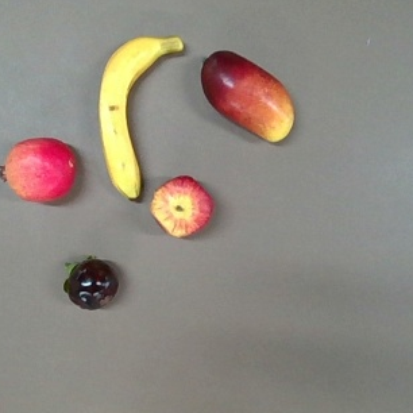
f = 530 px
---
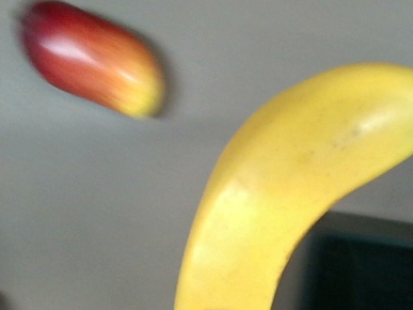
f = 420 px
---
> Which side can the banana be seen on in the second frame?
right
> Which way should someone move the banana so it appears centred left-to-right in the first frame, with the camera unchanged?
right
